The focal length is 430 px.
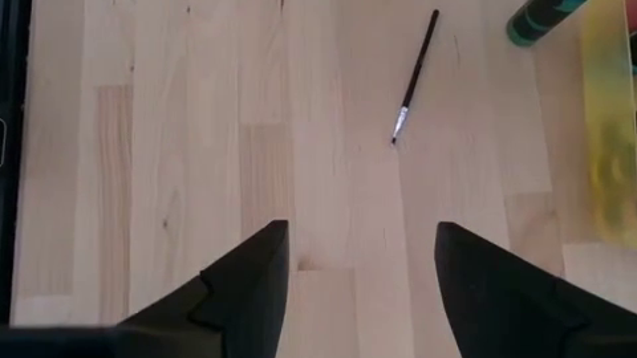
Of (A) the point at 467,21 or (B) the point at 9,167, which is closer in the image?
(B) the point at 9,167

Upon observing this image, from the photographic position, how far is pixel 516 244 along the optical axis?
0.379m

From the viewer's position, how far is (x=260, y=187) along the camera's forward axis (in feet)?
1.241

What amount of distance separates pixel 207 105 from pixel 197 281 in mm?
334

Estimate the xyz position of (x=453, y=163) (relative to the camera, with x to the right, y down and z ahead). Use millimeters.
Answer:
(122, -14, 388)

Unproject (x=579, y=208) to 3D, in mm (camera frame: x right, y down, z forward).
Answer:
(236, 27, 385)

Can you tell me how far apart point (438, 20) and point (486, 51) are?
5.4 centimetres

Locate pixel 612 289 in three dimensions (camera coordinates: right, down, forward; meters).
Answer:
(0.259, 0.098, 0.375)

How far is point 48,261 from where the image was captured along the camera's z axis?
0.364m

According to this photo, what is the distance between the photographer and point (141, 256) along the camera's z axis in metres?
0.366

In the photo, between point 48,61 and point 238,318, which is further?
point 48,61

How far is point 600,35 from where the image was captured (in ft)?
1.240

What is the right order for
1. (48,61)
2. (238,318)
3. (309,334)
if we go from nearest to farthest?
(238,318) → (309,334) → (48,61)

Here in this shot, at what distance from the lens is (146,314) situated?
64 mm

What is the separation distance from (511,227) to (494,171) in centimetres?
5.2

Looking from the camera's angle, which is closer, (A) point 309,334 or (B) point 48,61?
(A) point 309,334

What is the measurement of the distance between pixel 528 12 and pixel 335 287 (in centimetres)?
28.9

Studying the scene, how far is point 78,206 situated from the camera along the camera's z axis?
371mm

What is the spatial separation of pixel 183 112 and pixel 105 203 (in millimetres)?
103

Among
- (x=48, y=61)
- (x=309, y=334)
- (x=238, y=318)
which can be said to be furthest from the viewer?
(x=48, y=61)

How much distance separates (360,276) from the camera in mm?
370

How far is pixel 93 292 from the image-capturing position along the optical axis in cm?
36.1

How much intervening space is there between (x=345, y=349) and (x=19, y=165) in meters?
0.322
